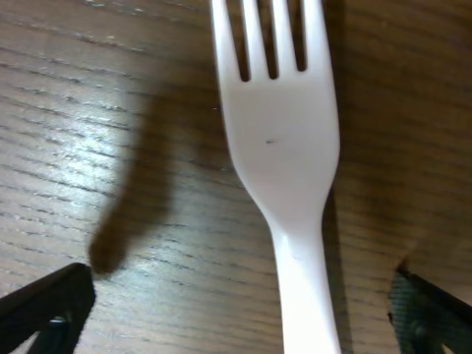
Is the white fork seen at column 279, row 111 on the gripper's line, within 0.02 m? Answer: No.
